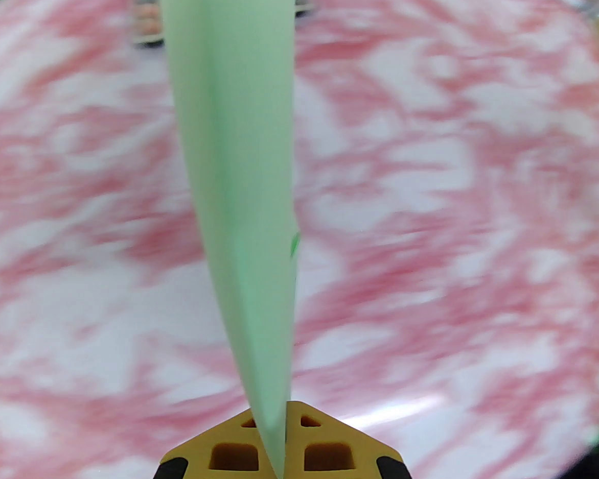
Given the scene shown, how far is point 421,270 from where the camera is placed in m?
0.234

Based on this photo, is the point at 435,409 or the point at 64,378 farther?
the point at 435,409

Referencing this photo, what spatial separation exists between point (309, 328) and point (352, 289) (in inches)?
1.49

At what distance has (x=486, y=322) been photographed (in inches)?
9.41

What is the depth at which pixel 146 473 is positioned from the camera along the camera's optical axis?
19.2 cm

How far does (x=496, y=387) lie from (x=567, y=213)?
18.6cm

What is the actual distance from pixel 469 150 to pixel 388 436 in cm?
23.3

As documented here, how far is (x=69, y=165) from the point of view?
0.678ft

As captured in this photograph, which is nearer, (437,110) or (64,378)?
(64,378)

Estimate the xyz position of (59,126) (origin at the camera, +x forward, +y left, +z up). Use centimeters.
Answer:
(20.7, 18.5, 9.0)

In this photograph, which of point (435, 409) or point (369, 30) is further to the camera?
point (369, 30)

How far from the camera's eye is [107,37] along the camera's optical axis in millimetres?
219

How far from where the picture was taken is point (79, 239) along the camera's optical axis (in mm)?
203

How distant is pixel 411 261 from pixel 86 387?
250mm

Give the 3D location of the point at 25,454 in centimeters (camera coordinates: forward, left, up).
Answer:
(17.3, 23.7, -19.0)

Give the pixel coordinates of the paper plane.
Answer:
(237,186)

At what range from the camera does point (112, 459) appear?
189 millimetres

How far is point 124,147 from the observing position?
0.701 ft
